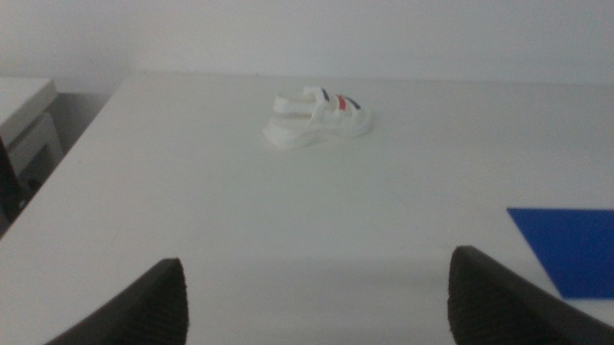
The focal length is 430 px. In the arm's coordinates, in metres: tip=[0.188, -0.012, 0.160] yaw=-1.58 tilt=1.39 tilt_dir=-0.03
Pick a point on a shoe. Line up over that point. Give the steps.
Shoe: at (318, 119)
Spot straight below the gripper: below the picture
Offset right in the picture ≈ 0.018 m
Offset up in the picture ≈ 0.336 m
Picture right, in the arm's axes = (cos(yaw), sin(yaw)) = (cos(-1.58), sin(-1.58)) = (-0.009, -1.000)
Picture up, in the arm's axes = (-sin(yaw), cos(yaw)) = (1.000, -0.009)
Move = offset right × picture right + offset up × picture up = 0.018 × (-0.009, -1.000) + 0.336 × (1.000, -0.009) = (0.336, -0.021) m
Goal = tip + move = (0.188, -0.012) + (0.336, -0.021) = (0.524, -0.033) m
Length of the move = √(0.336² + (-0.021)²) = 0.337 m
Lined up before the move (within 0.02 m)? 0.337 ≥ 0.02, so no
